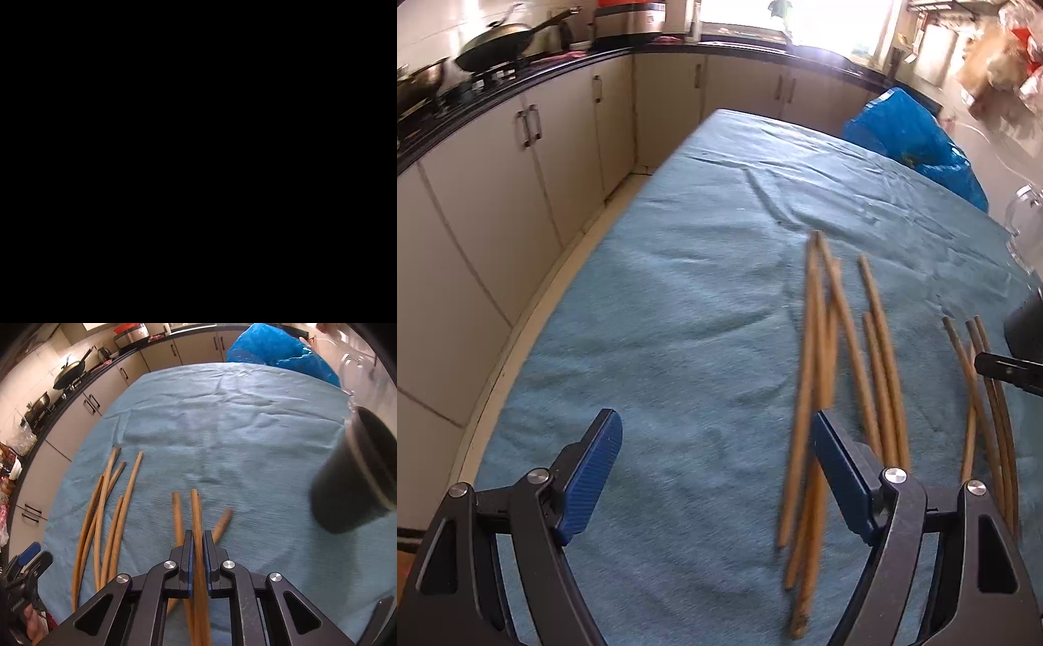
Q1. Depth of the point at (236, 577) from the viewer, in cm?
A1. 6.5 cm.

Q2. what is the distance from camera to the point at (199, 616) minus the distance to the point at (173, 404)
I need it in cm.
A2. -13.9 cm.

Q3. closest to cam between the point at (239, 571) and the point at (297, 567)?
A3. The point at (239, 571).

